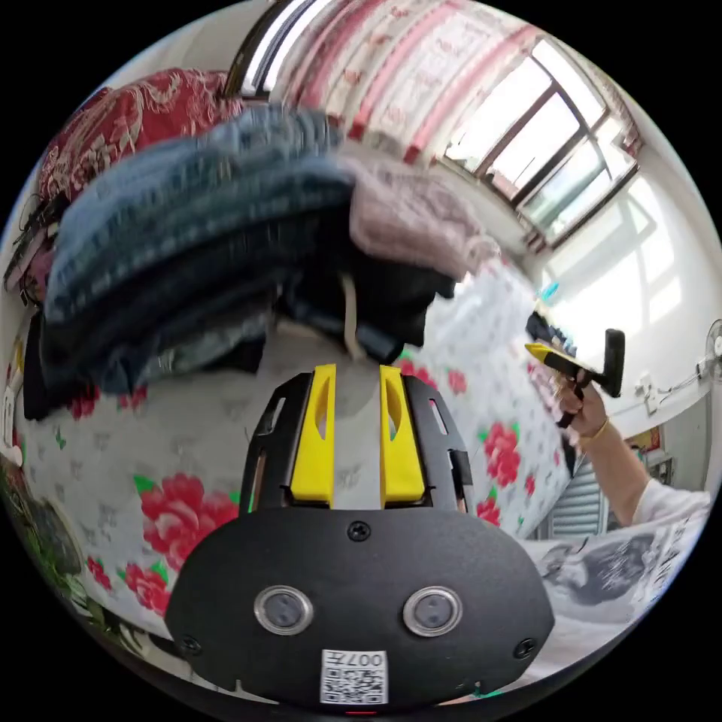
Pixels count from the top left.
Estimate how far from the lens the surface at (178, 299) is. Measure in mm. Format: JSON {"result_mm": 119}
